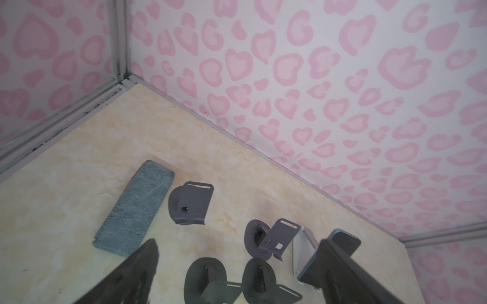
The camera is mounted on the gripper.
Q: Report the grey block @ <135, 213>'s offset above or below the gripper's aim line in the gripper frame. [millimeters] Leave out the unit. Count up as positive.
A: -139
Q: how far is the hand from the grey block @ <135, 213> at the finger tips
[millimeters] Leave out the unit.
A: 279
